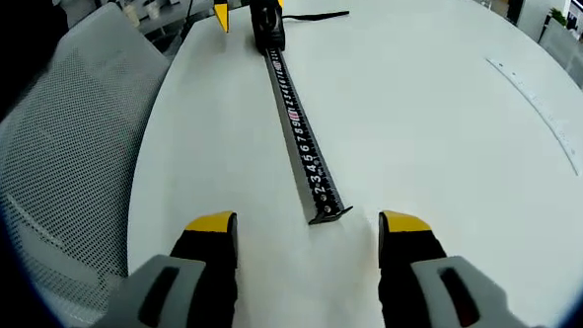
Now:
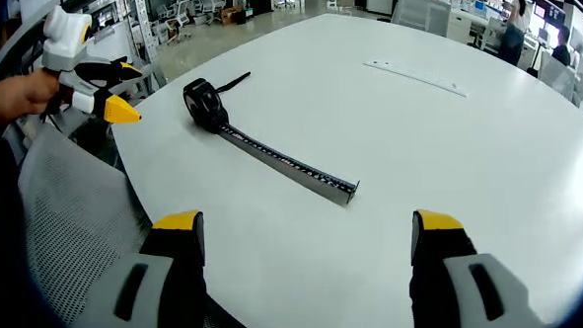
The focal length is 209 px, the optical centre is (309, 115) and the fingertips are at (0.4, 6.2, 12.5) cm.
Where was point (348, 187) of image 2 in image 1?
[332, 203]
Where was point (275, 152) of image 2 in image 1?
[296, 100]
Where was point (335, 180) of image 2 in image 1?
[327, 180]
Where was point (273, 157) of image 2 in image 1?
[286, 104]
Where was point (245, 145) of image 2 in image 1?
[274, 77]
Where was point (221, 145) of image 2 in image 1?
[259, 68]
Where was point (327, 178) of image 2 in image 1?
[319, 170]
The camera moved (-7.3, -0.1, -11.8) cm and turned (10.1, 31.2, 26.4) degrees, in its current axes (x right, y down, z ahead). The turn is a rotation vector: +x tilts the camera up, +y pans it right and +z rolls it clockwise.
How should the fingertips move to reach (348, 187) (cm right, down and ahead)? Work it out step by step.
Same point in image 1: (332, 203)
Lens distortion: small
Corrected for the turn = (332, 203) rotated by (-10.1, -31.2, -26.4) degrees = (267, 259)
Disparity in x = 267 - 348 = -81 px
Pixels from centre = 267 - 309 = -42 px
Depth = (focal length * move right - pixels from centre * move ahead) / disparity = (209 * (-7.3) - (-42) * (-11.8)) / (-81) = (-1525.7 - 495.6) / (-81) = -2021.3 / (-81) = 25.0 cm
Right of the camera ≈ 4.9 cm
Down from the camera ≈ 9.1 cm
Offset = (right, down, depth) - fingertips = (4.9, 9.1, 25.0) - (0.4, 6.2, 12.5) = (4.5, 2.9, 12.5) cm
Between the fingers? no
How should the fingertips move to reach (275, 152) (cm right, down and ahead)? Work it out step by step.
Same point in image 1: (296, 100)
Lens distortion: small
Corrected for the turn = (296, 100) rotated by (-10.1, -31.2, -26.4) degrees = (171, 177)
Disparity in x = 171 - 275 = -104 px
Pixels from centre = 171 - 309 = -138 px
Depth = (focal length * move right - pixels from centre * move ahead) / disparity = (209 * (-7.3) - (-138) * (-11.8)) / (-104) = (-1525.7 - 1628.4) / (-104) = -3154.1 / (-104) = 30.3 cm
Right of the camera = (x - centre x) * depth / focal length = (275 - 309) * 30.3 / 209 = -4.9 cm
Down from the camera = (y - centre y) * depth / focal length = (152 - 115) * 30.3 / 209 = 5.4 cm
Offset = (right, down, depth) - fingertips = (-4.9, 5.4, 30.3) - (0.4, 6.2, 12.5) = (-5.3, -0.8, 17.8) cm
Between the fingers? no
